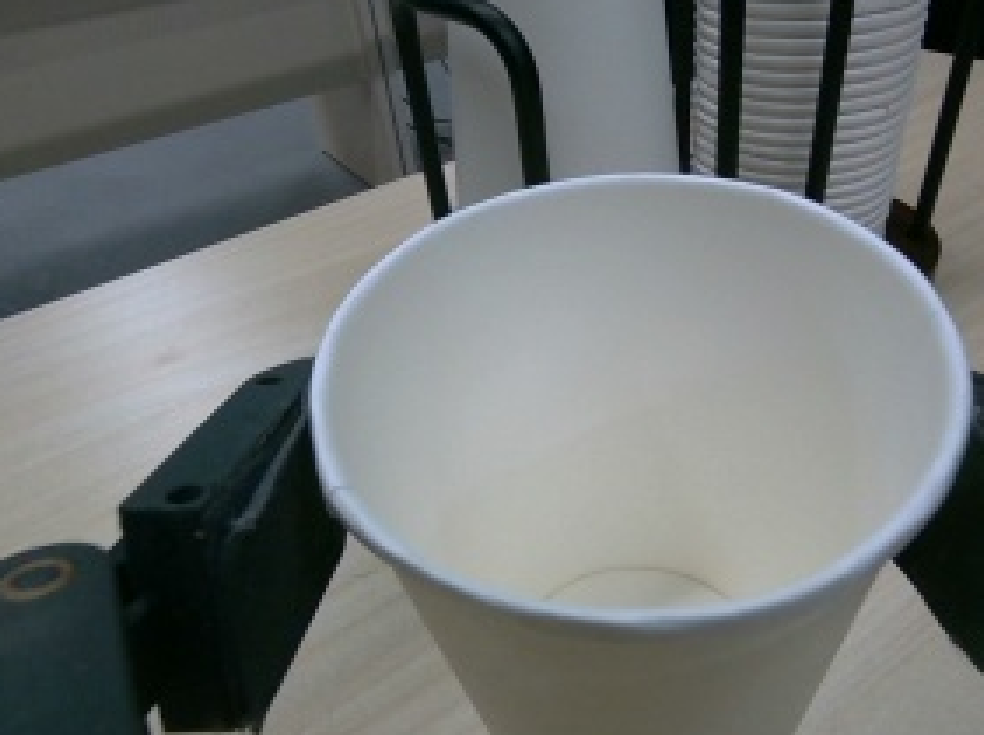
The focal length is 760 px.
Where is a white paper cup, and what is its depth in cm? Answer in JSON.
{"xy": [646, 383], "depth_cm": 11.4}
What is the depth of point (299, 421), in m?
0.08
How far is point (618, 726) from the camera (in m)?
0.07
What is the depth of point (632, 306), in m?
0.11
